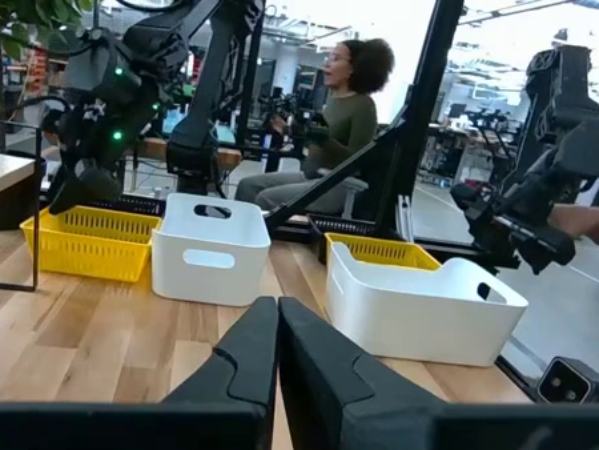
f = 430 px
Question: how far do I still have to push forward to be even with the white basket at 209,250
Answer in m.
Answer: 0.355m

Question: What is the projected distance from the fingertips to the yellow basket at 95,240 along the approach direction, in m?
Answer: 0.387m

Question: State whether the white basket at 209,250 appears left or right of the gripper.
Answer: Left

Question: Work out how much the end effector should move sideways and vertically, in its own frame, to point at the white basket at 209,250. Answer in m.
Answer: 0.050m left; 0.117m down

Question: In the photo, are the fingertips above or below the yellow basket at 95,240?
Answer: Below

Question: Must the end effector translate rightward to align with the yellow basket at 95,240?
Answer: No

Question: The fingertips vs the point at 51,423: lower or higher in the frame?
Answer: Higher

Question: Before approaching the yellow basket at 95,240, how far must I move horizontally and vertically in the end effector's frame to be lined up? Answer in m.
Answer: 0.189m left; 0.116m down

